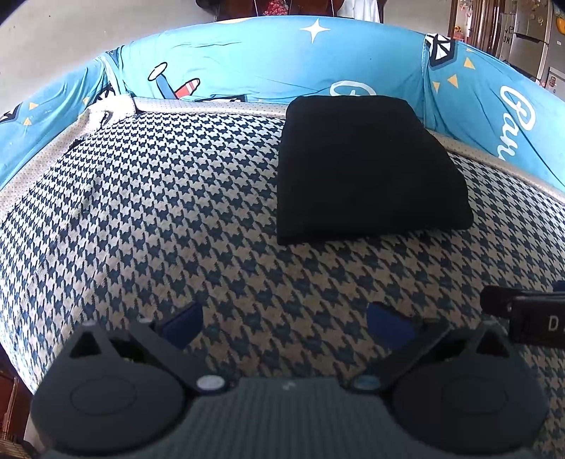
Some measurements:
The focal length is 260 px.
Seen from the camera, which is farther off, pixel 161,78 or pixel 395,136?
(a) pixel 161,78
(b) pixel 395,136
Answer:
a
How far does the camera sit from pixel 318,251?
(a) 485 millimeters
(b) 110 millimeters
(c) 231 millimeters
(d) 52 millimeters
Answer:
c
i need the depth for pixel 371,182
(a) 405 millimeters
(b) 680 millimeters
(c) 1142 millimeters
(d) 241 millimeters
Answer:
d
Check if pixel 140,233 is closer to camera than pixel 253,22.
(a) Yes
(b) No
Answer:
a
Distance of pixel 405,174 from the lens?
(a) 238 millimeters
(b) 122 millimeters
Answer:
a
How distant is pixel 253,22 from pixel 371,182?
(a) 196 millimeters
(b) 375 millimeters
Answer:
b
